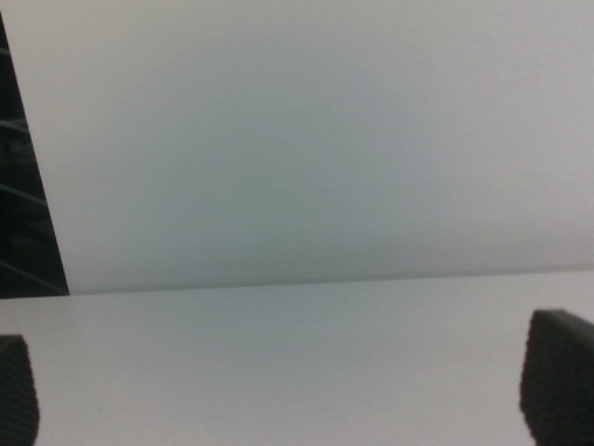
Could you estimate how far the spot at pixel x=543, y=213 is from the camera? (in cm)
62.5 centimetres
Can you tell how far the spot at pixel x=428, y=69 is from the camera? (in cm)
56.8 centimetres
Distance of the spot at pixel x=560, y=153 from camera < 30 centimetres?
no
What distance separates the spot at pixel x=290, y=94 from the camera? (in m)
0.576 metres
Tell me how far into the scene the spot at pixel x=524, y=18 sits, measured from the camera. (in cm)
55.2 centimetres
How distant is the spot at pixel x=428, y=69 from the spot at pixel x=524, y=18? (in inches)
3.5 inches
